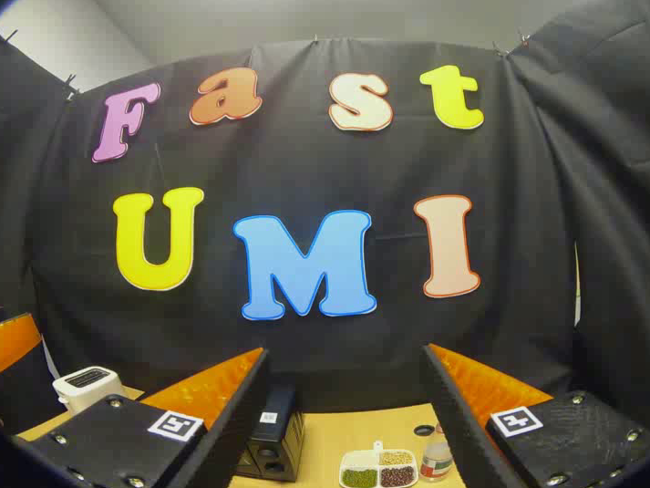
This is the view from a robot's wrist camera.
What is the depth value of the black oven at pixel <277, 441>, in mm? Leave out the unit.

374

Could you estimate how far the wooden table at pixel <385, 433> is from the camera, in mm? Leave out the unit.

548

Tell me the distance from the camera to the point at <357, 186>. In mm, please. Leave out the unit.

705

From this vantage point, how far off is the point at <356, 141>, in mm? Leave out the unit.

713

